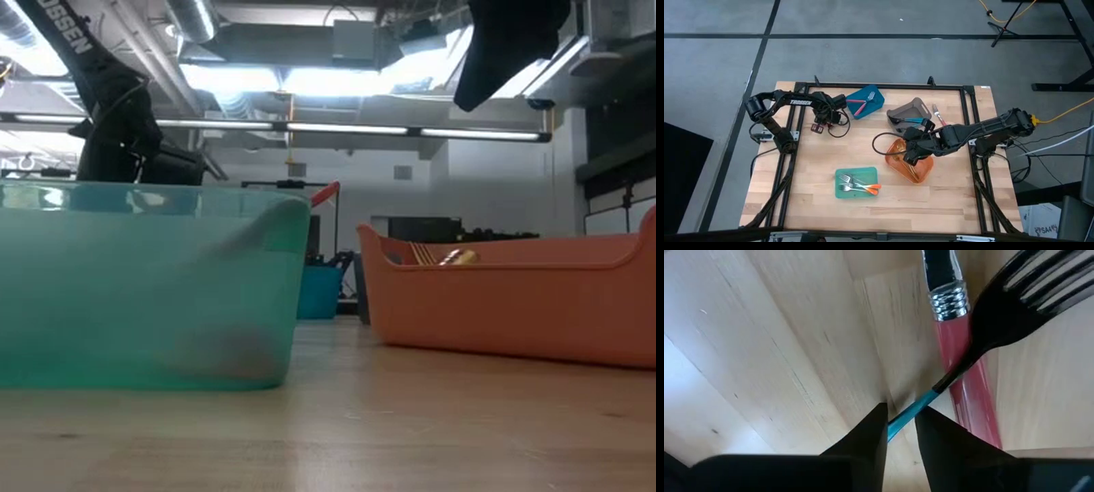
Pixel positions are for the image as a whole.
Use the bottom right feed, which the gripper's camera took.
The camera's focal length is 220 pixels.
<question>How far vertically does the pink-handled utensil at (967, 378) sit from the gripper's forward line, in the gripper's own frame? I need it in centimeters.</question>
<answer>2.3 cm up</answer>
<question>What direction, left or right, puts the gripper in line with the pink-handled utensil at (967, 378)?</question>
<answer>right</answer>
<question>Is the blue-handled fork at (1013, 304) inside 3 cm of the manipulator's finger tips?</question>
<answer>no</answer>
